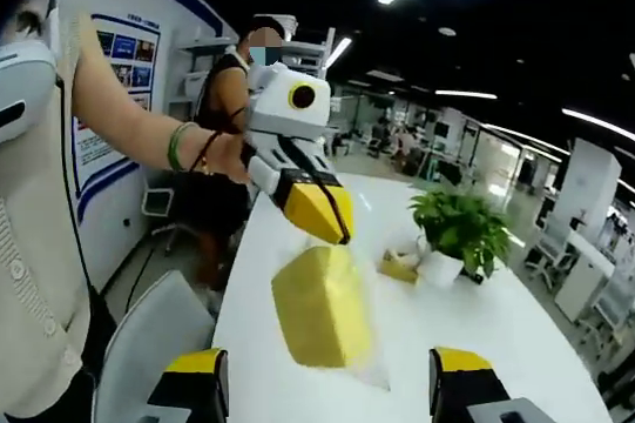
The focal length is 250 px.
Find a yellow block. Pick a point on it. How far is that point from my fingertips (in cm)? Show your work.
Where the fingertips would meet: at (347, 345), depth ≈ 12.8 cm
Yellow block: at (321, 307), depth ≈ 16.7 cm
Ahead = object depth - fingertip depth = 16.7 - 12.8 = 3.9 cm
Right of the fingertips ≈ -1.5 cm
Down from the fingertips ≈ -1.2 cm
Distance = √(ahead² + right² + down²) = √(3.9² + (-1.5)² + (-1.2)²) = 4.3 cm
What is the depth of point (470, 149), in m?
5.11
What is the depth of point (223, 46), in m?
1.64
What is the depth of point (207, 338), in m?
0.49
